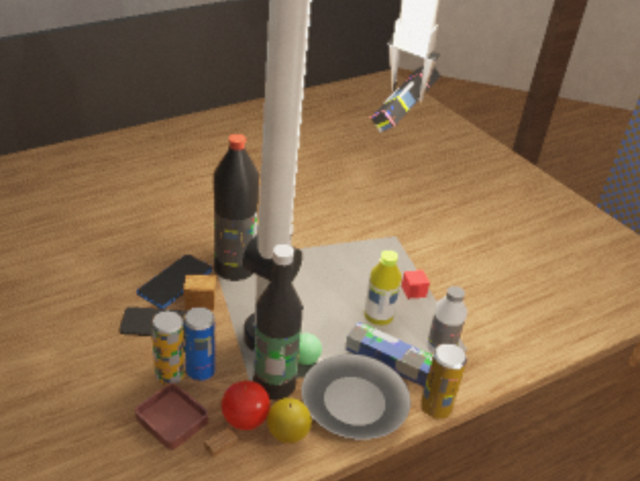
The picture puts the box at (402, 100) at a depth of 4.9 feet.
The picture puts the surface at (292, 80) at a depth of 3.4 feet.
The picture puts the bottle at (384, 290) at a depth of 4.5 feet.
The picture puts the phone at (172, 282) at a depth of 4.8 feet.
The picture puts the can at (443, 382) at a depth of 4.0 feet.
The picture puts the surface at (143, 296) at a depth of 4.7 feet.
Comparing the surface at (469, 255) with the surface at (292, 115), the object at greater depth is the surface at (469, 255).
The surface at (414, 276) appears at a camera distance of 4.9 feet.
